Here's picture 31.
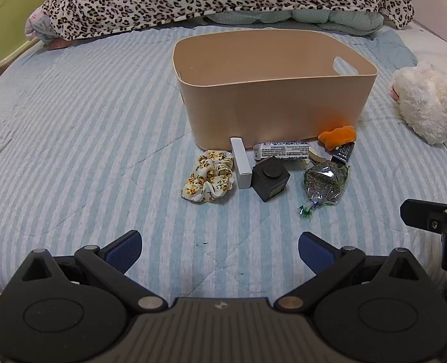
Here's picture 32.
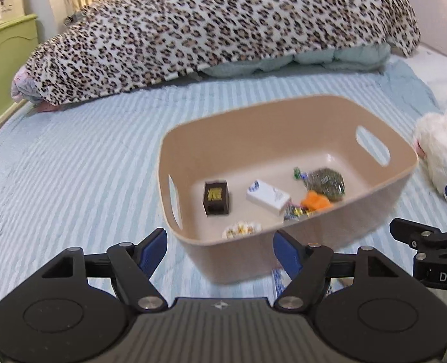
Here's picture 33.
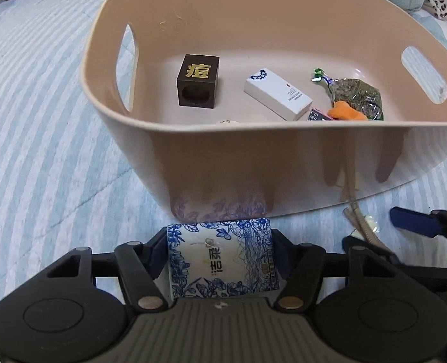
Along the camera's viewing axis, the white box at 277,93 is 20 cm out.
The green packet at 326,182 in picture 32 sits 32 cm from the camera.
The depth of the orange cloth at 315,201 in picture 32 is 30 cm.
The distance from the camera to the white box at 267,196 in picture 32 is 33 cm.
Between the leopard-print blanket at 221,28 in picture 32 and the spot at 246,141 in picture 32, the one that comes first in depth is the spot at 246,141 in picture 32.
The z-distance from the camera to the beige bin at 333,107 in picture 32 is 34 cm.
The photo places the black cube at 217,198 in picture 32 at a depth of 32 cm.
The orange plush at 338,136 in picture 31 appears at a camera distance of 30 cm.
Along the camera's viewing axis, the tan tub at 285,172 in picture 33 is 8 cm out.
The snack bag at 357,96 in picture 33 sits 20 cm from the camera.
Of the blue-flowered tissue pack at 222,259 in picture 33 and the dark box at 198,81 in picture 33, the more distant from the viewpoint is the dark box.
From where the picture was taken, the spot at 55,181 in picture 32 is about 41 cm away.
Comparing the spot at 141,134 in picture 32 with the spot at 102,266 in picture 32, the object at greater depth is the spot at 141,134 in picture 32.
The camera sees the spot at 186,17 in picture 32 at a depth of 53 cm.
